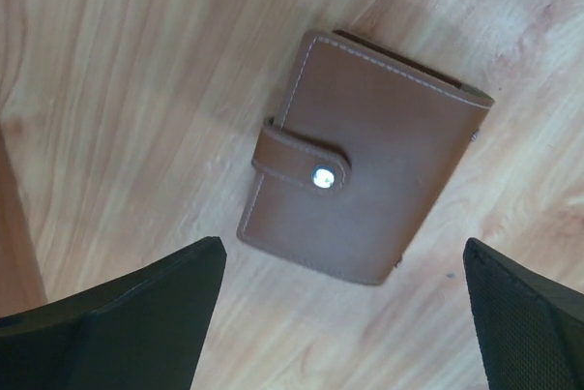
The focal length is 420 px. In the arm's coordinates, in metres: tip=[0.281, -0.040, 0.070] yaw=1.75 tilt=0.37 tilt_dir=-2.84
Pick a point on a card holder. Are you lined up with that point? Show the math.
Card holder: pixel (364, 141)
Where the gripper would land: (346, 200)
Gap right in the image ~ 0.007 m
Gap up in the image ~ 0.028 m
Image right, in the arm's axes = (cos(yaw), sin(yaw)) = (cos(1.75), sin(1.75)) = (-0.178, 0.984)
Image up, in the arm's axes = (-sin(yaw), cos(yaw)) = (-0.984, -0.178)
Move = gap right * image right + gap up * image up = 0.007 * (-0.178, 0.984) + 0.028 * (-0.984, -0.178) = (-0.029, 0.002) m
Goal = tip + move = (0.281, -0.040) + (-0.029, 0.002) = (0.252, -0.038) m
Length of the move = sqrt((-0.029)**2 + 0.002**2) = 0.029 m
Lined up (within 0.02 m)? 0.029 >= 0.02, so no
